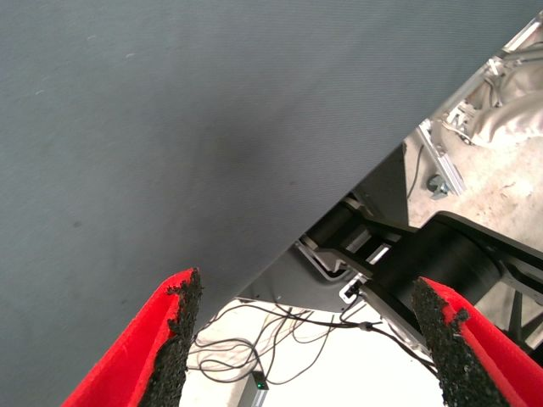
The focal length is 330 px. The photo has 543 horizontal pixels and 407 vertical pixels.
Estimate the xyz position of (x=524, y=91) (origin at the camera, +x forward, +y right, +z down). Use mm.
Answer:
(1154, 875, -410)

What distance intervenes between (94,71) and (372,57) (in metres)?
0.137

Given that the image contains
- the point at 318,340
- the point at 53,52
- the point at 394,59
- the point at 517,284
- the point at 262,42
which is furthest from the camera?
the point at 318,340

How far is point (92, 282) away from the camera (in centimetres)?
16.2

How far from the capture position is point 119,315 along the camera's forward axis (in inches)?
6.71

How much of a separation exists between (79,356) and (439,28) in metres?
0.266

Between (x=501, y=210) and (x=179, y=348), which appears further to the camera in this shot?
(x=501, y=210)

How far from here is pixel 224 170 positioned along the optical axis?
0.168 meters

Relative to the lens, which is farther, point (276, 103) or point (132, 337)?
point (276, 103)

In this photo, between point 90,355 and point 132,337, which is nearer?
point 132,337

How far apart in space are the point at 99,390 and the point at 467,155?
1.559 metres

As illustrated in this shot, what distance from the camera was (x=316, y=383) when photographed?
56.51 inches

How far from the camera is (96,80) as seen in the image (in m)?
0.140

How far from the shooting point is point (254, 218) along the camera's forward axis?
181mm

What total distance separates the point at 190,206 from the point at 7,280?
88 mm

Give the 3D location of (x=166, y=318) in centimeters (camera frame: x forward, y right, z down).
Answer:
(7.5, -2.5, 2.5)

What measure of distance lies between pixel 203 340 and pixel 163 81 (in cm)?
120.5

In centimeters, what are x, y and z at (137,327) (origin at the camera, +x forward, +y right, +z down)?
(7.1, -3.0, 2.6)

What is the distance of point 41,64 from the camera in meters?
0.132

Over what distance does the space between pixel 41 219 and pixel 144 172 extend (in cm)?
5.0

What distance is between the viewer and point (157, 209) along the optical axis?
0.162 metres

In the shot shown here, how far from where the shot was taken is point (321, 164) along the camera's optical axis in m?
0.186

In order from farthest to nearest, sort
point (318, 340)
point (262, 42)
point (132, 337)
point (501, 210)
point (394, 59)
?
point (501, 210) → point (318, 340) → point (394, 59) → point (262, 42) → point (132, 337)
